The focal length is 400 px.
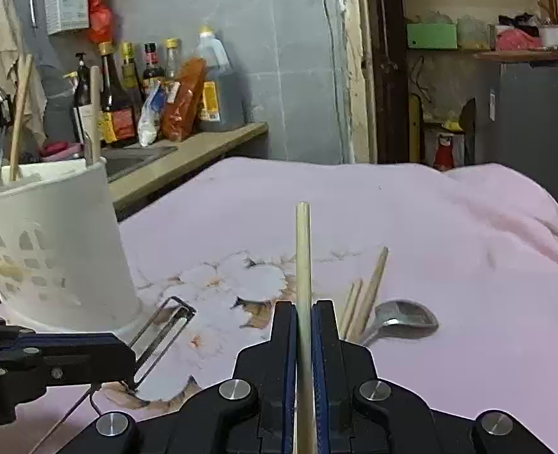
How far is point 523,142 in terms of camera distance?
3.300ft

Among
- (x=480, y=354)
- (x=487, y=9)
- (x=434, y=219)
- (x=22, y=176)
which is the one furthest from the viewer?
(x=487, y=9)

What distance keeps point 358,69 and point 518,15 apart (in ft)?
4.894

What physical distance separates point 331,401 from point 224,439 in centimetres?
2.4

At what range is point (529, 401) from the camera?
0.165 meters

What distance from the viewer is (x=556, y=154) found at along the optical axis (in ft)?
3.207

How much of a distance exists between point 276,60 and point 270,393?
900mm

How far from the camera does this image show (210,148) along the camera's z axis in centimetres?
77.8

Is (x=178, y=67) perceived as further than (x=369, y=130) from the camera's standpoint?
Yes

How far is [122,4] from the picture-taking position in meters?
0.973

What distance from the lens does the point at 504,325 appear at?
22.5 centimetres

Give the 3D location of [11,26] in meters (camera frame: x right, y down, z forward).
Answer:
(-0.671, -0.483, 0.716)

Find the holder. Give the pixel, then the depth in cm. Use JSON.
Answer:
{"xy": [45, 244], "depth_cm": 21.7}

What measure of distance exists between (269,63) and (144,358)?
798mm

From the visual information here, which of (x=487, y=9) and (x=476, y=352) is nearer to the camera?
(x=476, y=352)

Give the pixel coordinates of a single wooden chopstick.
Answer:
[303, 257]

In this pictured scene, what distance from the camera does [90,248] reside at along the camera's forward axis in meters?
0.224

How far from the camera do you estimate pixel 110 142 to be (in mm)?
910

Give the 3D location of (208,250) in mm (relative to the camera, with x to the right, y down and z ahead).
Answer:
(-69, 23, 382)
